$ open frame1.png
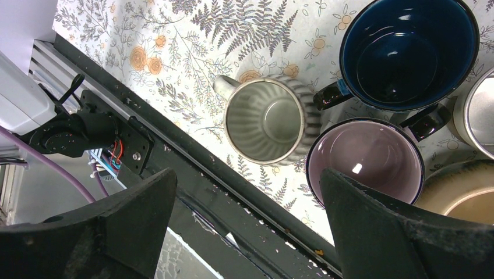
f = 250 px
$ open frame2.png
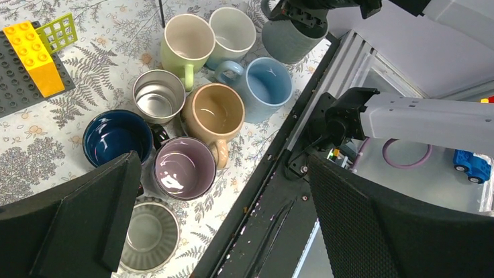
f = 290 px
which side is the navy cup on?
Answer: left
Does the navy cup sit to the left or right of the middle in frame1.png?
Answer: right
